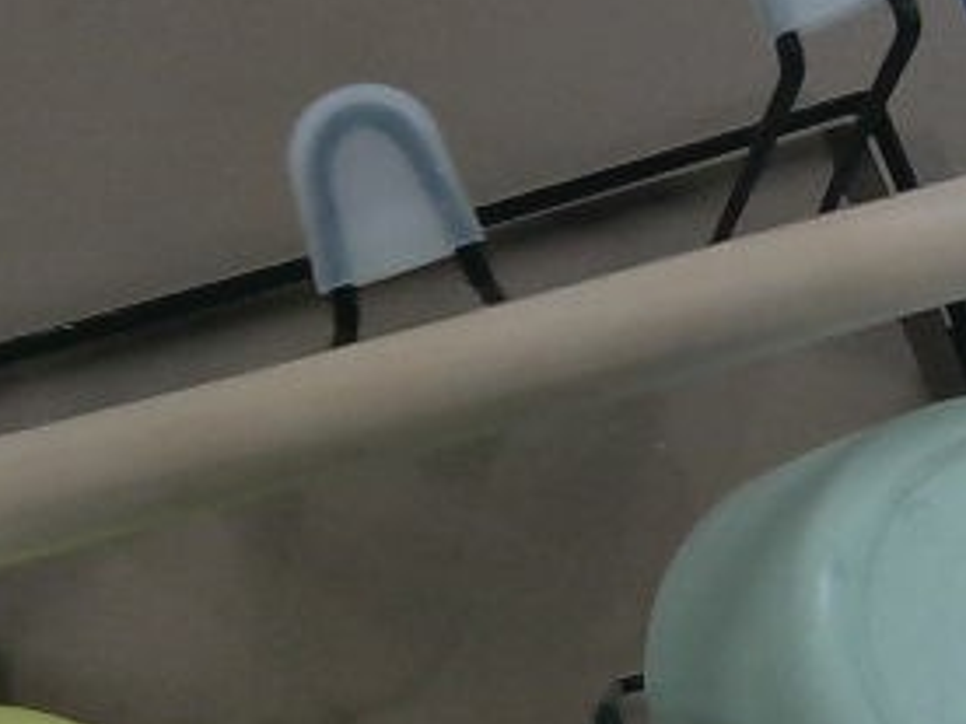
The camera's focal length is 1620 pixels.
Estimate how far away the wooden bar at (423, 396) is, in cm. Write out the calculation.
Real size ≈ 1.3 cm
Edge pixels: (405, 332), (436, 443)
Apparent size = √((436 - 405)² + (443 - 332)²) = 115 px
Distance = focal length × real size / apparent size = 1620 × 1.3 / 115 = 18.3 cm
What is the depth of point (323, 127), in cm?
20.3
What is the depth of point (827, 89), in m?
0.379
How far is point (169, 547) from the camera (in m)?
0.346
